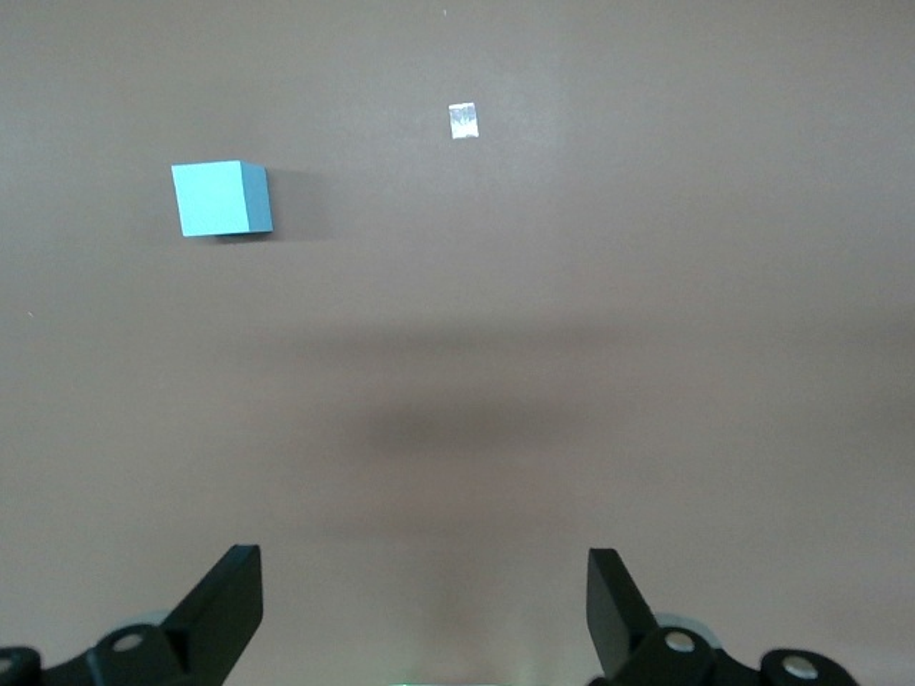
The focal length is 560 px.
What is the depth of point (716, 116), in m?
0.50
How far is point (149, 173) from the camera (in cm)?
51.9
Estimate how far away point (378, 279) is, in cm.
54.2
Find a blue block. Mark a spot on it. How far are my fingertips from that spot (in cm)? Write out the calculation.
Where the fingertips would meet: at (427, 558), depth: about 16.4 cm
Blue block: at (223, 199), depth: about 47.2 cm
Ahead = object depth - fingertip depth = 47.2 - 16.4 = 30.8 cm
Right of the fingertips: about -19.4 cm
Down from the fingertips: about -19.1 cm
Straight-line distance = sqrt(ahead^2 + right^2 + down^2) = sqrt(30.8^2 + (-19.4)^2 + (-19.1)^2) = 41.1 cm
